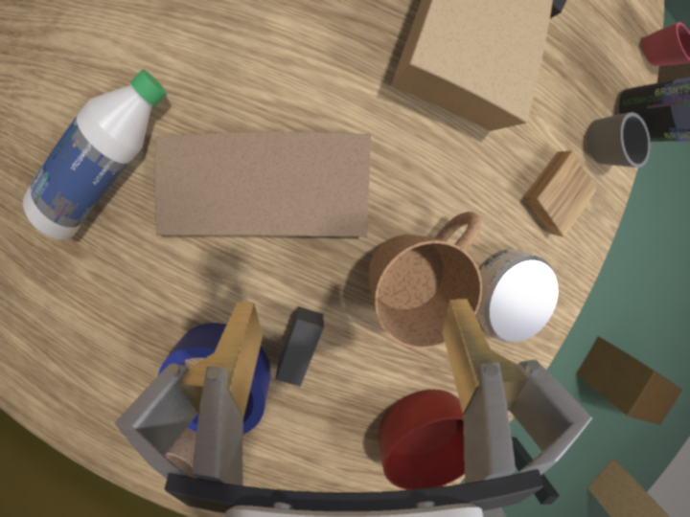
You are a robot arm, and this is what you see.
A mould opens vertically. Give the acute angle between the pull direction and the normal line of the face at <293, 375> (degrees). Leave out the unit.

0

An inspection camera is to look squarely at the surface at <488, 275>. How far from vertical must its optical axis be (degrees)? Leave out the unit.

90

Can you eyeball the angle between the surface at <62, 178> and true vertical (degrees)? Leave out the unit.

73

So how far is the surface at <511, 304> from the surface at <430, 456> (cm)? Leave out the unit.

20.3

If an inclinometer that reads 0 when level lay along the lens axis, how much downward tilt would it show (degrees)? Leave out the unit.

76

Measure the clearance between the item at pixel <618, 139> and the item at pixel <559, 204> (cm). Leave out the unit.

3.6

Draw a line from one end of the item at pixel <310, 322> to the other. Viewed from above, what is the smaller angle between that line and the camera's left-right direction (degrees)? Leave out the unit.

69

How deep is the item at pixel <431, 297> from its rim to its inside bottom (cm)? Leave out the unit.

6.1

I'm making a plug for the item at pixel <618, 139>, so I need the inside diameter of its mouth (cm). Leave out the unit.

4.8

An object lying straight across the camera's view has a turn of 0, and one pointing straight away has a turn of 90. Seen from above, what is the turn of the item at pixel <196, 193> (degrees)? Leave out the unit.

2

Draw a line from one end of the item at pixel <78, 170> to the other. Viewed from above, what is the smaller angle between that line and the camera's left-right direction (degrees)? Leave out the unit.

40

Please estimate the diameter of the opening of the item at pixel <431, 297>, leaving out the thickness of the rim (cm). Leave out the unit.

7.6

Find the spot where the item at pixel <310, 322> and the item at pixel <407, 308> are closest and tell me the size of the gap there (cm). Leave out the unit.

4.4

